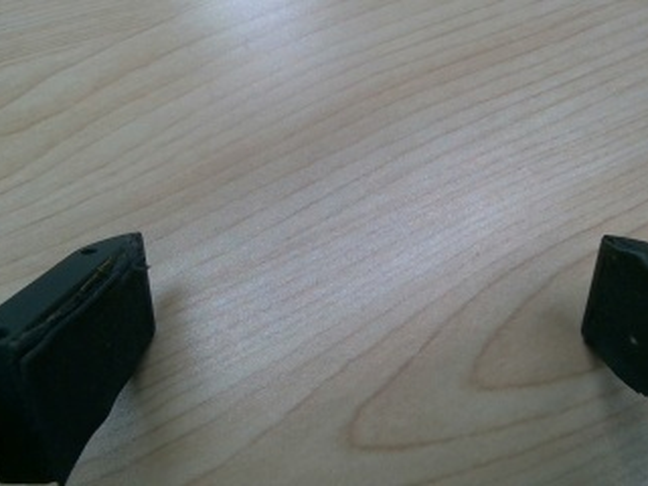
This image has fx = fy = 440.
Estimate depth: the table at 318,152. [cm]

Approx. 11.2cm

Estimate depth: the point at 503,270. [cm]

Approx. 9.9cm

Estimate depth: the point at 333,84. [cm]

Approx. 12.2cm

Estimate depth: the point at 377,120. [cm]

Approx. 11.7cm

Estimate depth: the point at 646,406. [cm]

Approx. 8.7cm

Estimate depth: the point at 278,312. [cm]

Approx. 9.5cm

